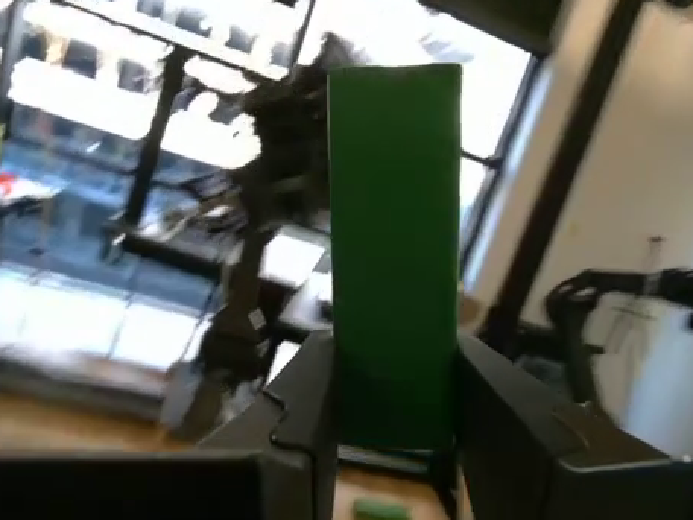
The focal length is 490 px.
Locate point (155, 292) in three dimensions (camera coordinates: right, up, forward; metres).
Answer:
(-1.209, -0.209, 3.108)

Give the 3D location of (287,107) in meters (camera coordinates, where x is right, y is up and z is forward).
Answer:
(-0.058, 0.152, 0.492)

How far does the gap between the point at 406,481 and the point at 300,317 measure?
485 mm

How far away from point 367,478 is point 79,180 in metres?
3.033

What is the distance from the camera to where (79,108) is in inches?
118.82

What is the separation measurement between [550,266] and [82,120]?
3164 mm

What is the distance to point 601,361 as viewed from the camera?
145.55 inches

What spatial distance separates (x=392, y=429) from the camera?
0.317 feet

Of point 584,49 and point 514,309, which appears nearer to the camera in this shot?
point 514,309

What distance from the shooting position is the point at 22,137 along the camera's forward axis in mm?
2980

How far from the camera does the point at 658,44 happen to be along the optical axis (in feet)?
9.944

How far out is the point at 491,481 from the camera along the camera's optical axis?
2.91 inches

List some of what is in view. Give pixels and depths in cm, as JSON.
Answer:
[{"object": "green block", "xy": [391, 250], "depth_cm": 9.4}]

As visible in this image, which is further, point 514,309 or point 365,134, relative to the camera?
point 514,309

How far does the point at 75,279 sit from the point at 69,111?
1032 mm

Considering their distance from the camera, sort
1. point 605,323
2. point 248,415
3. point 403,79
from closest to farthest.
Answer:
point 248,415
point 403,79
point 605,323

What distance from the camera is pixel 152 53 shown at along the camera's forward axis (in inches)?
119.06

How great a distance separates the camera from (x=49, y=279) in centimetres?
302.0
